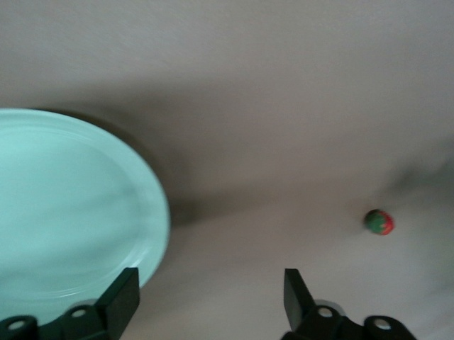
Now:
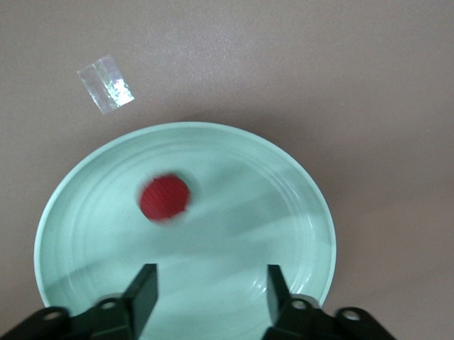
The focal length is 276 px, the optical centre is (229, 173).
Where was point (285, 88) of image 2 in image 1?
[140, 96]
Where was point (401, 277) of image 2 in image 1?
[227, 252]
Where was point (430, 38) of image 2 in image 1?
[256, 81]
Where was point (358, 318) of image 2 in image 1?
on the gripper
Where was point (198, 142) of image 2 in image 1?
[57, 128]
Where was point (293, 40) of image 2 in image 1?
[150, 60]
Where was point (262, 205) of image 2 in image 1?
[114, 187]
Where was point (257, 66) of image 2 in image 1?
[117, 75]
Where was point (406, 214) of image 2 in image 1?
[232, 206]
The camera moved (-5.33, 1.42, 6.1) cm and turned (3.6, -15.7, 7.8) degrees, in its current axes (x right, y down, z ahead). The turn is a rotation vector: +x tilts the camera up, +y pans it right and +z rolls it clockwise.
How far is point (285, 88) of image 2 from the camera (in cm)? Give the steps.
Match in image 1: (140, 96)
Lens distortion: small
With the camera's turn undone = (140, 96) rotated by (-3.6, 15.7, -7.8) degrees = (211, 125)
Shift in x = 211 - 285 = -74 px
Pixels from centre = 211 - 229 = -18 px
Depth = (focal length * move right - pixels from centre * move ahead) / shift = (276 * (-5.33) - (-18) * 6.1) / (-74) = (-1471.08 - (-109.8)) / (-74) = -1361.28 / (-74) = 18.4 cm
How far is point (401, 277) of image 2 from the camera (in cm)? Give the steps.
Match in image 1: (227, 252)
Lens distortion: small
With the camera's turn undone = (227, 252) rotated by (-3.6, 15.7, -7.8) degrees = (318, 269)
Shift in x = 318 - 401 = -83 px
Pixels from centre = 318 - 229 = 89 px
Depth = (focal length * move right - pixels from centre * move ahead) / shift = (276 * (-5.33) - 89 * 6.1) / (-83) = (-1471.08 - 542.9) / (-83) = -2013.98 / (-83) = 24.3 cm
